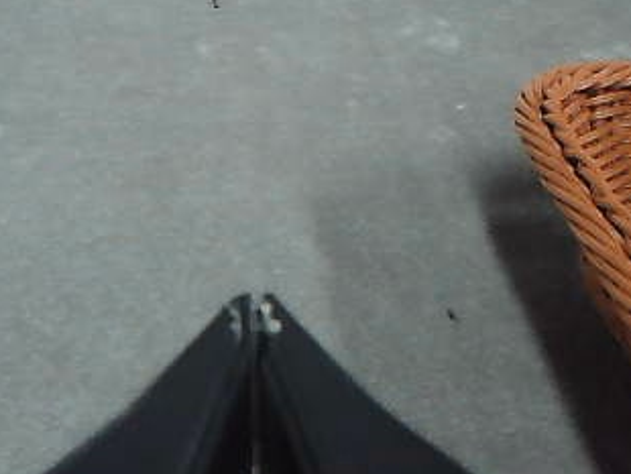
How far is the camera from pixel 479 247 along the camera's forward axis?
33.8cm

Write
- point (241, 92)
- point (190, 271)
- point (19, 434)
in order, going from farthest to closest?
point (241, 92) > point (190, 271) > point (19, 434)

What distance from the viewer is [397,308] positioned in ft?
1.023

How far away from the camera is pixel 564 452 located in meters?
0.270

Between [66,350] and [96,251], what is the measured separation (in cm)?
4.9

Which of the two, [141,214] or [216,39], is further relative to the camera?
[216,39]

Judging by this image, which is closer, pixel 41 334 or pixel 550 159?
pixel 550 159

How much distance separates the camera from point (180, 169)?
37.2 centimetres

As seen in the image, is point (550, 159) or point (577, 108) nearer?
point (550, 159)

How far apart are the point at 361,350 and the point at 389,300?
2.6 centimetres

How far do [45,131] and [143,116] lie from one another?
0.043 metres

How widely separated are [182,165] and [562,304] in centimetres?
15.6

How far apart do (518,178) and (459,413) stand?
126mm

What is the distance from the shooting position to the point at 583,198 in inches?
9.94

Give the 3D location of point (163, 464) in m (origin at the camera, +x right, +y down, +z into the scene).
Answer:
(-0.014, 0.021, 0.087)

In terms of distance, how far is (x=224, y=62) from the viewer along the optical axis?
44.5 centimetres

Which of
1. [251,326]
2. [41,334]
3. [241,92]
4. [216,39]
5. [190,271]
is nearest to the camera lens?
[251,326]

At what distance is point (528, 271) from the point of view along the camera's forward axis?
329 millimetres

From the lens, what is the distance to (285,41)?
0.462 metres

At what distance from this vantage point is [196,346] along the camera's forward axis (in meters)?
0.114

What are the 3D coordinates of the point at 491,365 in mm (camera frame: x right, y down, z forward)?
(54, 39, 294)

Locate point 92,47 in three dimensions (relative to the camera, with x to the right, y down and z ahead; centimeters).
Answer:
(-11.2, -9.5, 45.2)

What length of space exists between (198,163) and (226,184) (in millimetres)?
18
